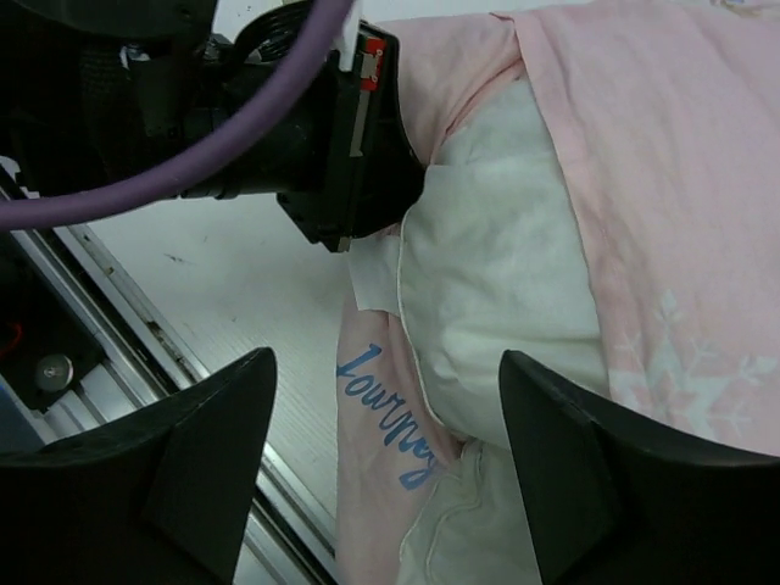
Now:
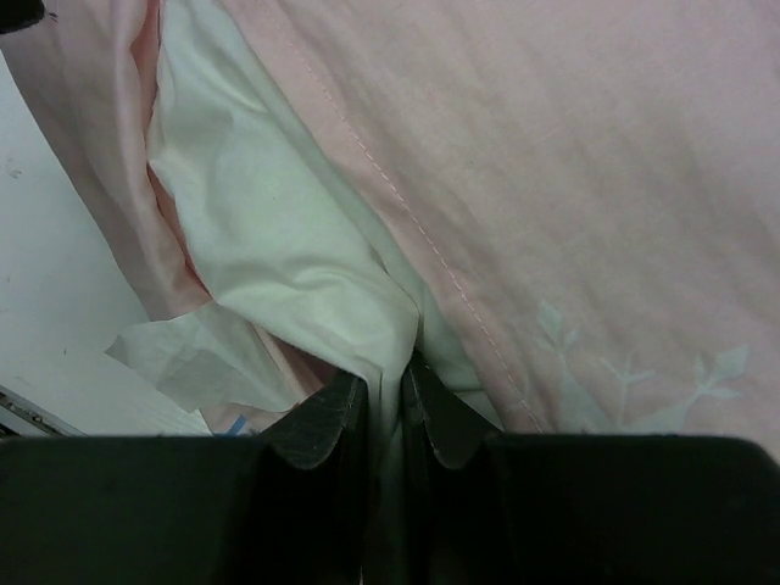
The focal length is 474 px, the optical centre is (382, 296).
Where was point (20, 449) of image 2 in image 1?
on the gripper
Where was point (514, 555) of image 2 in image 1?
on the gripper
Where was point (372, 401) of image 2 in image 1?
on the gripper
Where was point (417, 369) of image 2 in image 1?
on the gripper
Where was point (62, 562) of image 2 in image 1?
on the gripper
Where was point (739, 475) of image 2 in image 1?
on the gripper
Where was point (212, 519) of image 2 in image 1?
on the gripper
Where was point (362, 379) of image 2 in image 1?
on the gripper
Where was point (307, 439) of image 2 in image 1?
on the gripper
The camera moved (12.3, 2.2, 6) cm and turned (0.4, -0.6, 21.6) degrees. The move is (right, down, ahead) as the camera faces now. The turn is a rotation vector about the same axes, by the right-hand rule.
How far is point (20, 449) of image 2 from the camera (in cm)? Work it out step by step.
In image 1: it moves with the camera, so can't triangulate
Depth by eye ~ 3.1 cm
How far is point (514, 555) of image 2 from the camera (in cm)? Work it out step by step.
In image 1: it moves with the camera, so can't triangulate
Depth by eye ~ 2.7 cm
